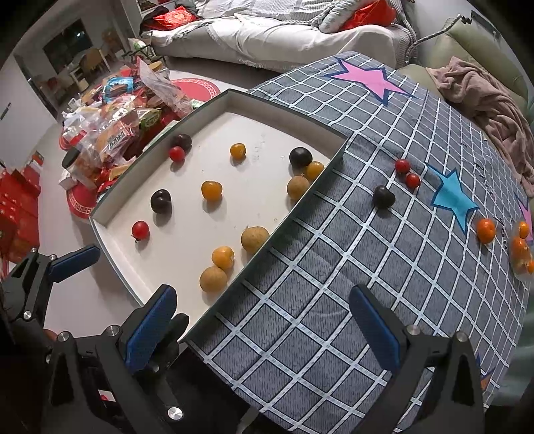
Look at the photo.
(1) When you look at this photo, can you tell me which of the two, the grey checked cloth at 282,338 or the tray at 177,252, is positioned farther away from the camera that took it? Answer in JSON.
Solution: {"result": "tray"}
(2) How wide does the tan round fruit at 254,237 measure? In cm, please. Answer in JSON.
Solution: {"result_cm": 2.2}
